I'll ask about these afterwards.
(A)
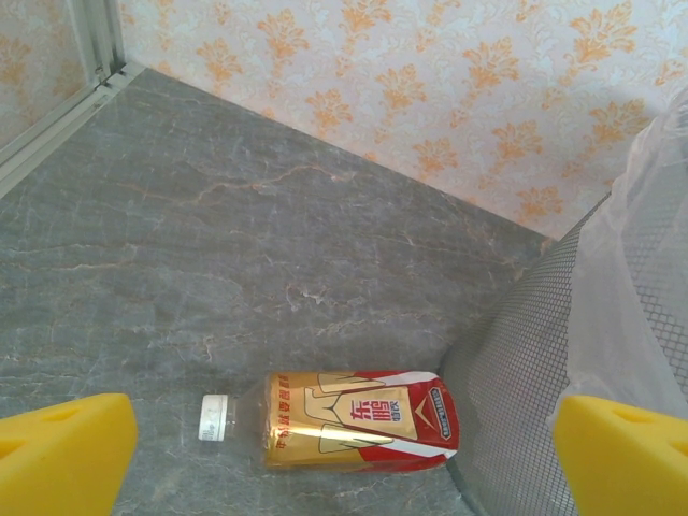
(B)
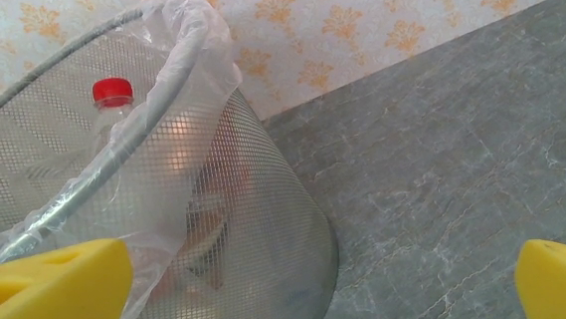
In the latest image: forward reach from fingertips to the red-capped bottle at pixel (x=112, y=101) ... 25 centimeters.
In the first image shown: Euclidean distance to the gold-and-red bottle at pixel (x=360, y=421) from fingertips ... 21 centimeters.
